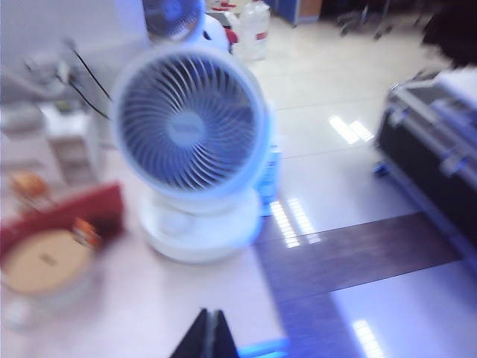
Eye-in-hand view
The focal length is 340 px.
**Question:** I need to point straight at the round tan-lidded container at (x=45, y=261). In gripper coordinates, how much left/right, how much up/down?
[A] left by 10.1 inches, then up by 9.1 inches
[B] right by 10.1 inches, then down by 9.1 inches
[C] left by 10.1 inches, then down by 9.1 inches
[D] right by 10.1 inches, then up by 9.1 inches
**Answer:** C

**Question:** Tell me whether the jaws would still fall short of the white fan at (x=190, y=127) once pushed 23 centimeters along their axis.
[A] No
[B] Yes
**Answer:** B

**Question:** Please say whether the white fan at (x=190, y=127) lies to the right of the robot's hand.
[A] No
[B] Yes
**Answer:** A

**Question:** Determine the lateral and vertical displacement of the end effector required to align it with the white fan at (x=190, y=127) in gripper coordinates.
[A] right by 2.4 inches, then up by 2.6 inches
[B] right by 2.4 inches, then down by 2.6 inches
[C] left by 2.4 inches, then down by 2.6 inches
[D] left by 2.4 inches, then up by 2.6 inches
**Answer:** C

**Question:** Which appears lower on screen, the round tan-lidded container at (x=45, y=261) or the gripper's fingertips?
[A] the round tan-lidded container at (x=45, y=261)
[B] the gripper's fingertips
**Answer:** B

